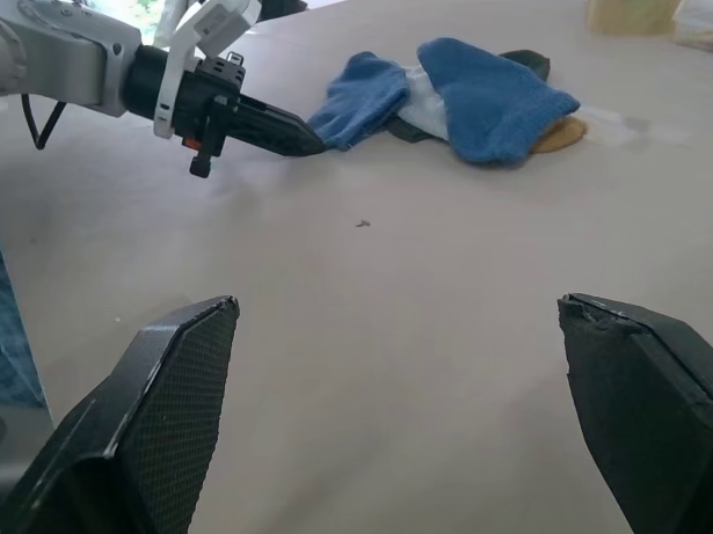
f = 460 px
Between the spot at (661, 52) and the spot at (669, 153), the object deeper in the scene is the spot at (661, 52).
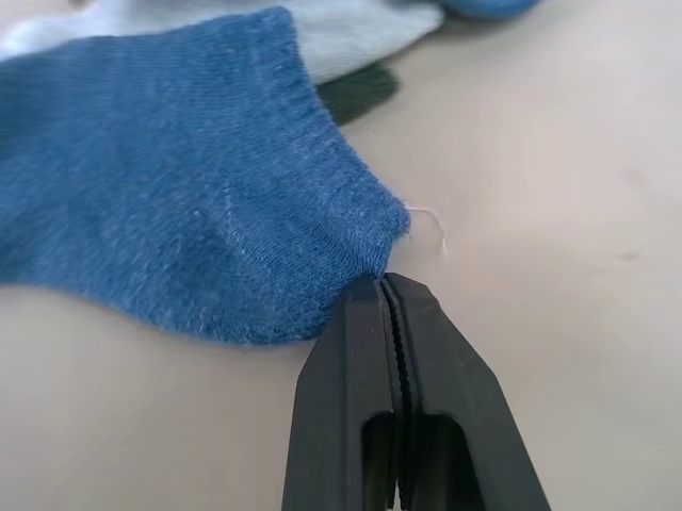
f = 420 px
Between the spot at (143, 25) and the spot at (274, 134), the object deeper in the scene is the spot at (143, 25).
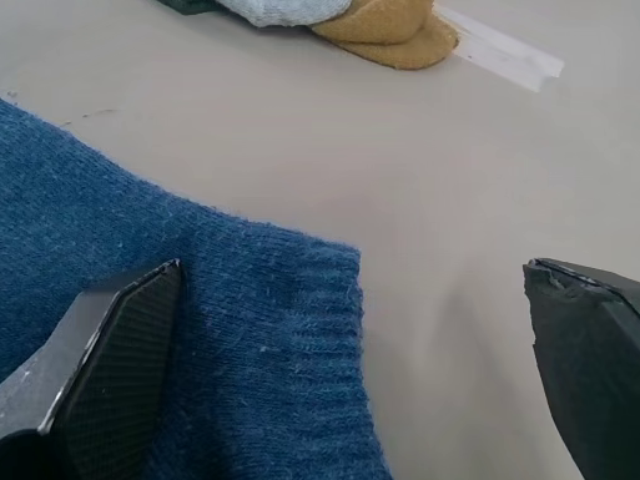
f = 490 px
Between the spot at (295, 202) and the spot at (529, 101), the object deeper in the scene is the spot at (529, 101).
